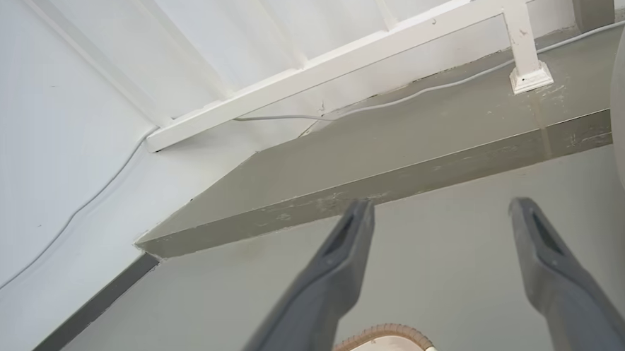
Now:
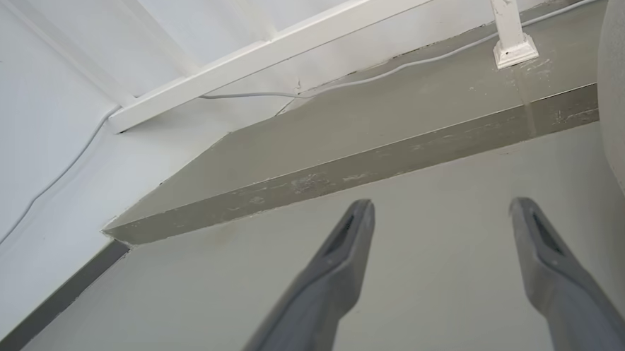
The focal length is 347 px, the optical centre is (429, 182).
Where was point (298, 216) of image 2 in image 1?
[322, 232]
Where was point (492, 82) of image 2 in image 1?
[509, 107]
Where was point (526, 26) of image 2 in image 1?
[541, 53]
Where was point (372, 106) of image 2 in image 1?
[394, 129]
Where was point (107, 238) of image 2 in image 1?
[139, 251]
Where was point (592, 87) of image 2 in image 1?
[606, 112]
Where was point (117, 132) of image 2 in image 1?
[154, 151]
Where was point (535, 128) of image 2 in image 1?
[551, 151]
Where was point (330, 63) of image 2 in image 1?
[353, 87]
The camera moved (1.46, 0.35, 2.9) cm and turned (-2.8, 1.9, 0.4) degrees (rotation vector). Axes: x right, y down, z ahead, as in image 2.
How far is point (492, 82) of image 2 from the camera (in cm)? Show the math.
Same point in image 1: (509, 107)
Lens distortion: small
Without the rotation = (509, 107) rotated by (2.8, -1.9, -0.4) degrees = (497, 89)
Parallax in y = 89 - 82 = 7 px, too small to triangulate
Depth ≈ 58.0 cm
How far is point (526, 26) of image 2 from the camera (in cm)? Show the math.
Same point in image 1: (541, 53)
Lens distortion: small
Without the rotation = (541, 53) rotated by (2.8, -1.9, -0.4) degrees = (530, 34)
Parallax in y = 34 - 26 = 8 px, too small to triangulate
Depth ≈ 66.7 cm
